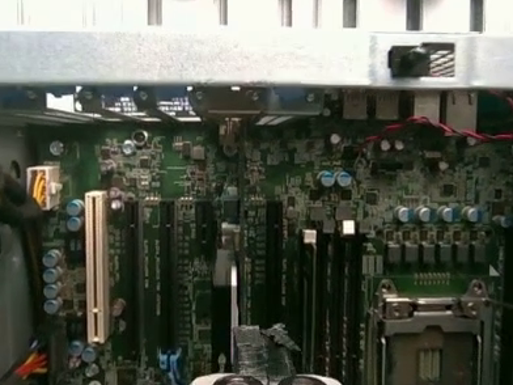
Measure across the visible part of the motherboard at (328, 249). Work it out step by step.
Actual span ≈ 27.0 cm
Endpoints: (43, 256), (500, 246)
Apparent span = √((500 - 43)² + (256 - 246)²) = 457 px
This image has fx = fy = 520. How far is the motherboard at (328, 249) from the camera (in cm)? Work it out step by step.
Distance from the camera = focal length × actual span / apparent span = 520 × 27.0 / 457 = 30.7 cm
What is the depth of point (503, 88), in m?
0.15
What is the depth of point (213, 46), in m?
0.15
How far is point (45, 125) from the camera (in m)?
0.29
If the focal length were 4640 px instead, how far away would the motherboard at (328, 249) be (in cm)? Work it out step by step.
Distance from the camera = focal length × actual span / apparent span = 4640 × 27.0 / 457 = 274.1 cm
